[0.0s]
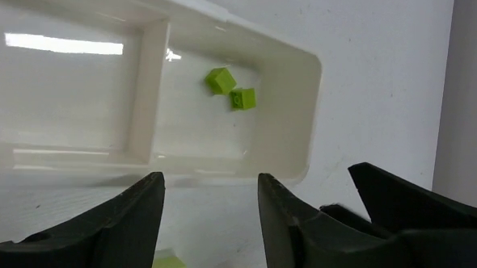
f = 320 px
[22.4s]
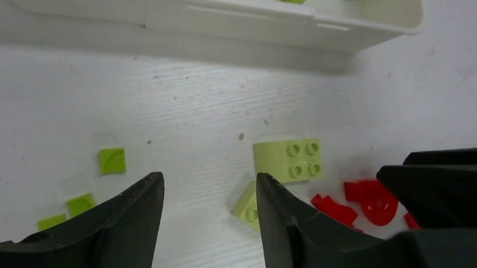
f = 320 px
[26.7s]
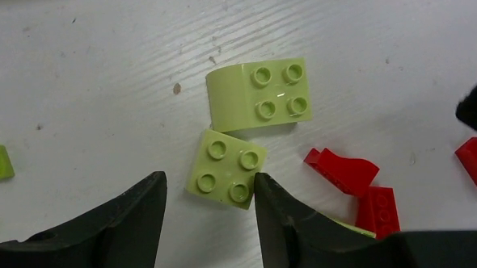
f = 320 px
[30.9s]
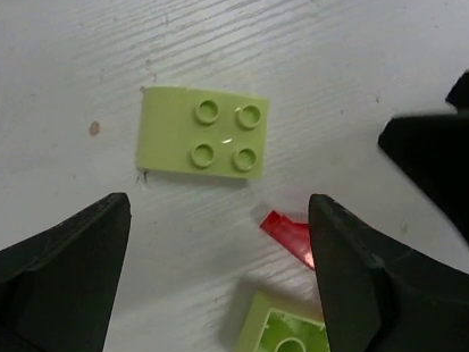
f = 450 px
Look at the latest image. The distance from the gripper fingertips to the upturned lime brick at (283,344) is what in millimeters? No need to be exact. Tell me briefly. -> 69 millimeters, roughly.
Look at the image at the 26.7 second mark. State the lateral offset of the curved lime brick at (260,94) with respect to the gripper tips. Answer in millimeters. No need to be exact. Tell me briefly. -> Just about 22 millimeters right.
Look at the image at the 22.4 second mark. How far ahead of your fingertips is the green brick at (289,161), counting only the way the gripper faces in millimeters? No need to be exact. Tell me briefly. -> Estimated 59 millimeters.
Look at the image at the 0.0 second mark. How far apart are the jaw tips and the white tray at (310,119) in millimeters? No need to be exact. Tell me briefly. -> Estimated at 116 millimeters.
